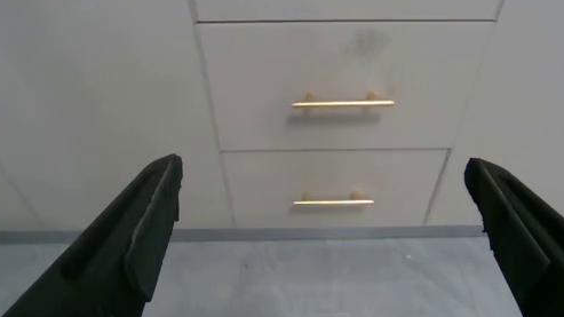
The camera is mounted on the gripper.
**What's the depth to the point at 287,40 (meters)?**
0.540

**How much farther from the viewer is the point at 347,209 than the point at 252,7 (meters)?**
0.303

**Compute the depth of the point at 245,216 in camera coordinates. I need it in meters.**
0.819

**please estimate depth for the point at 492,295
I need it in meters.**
0.740

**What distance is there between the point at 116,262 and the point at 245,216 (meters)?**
0.726

